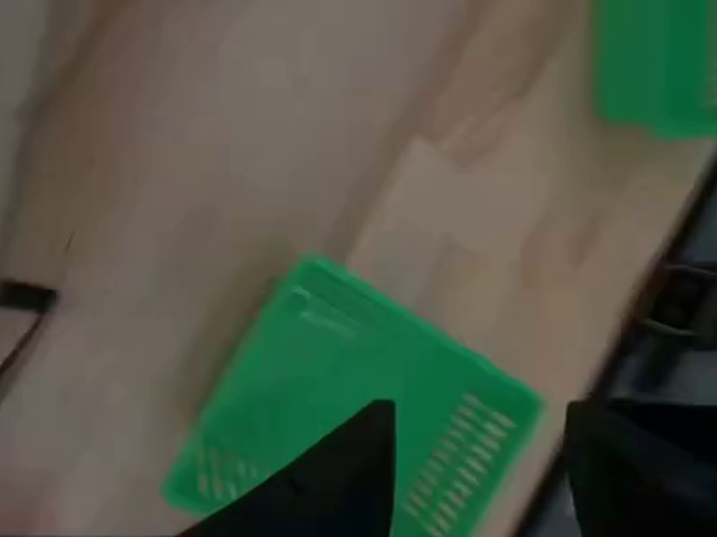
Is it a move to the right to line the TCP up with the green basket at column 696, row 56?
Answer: yes
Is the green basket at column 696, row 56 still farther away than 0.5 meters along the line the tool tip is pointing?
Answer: no
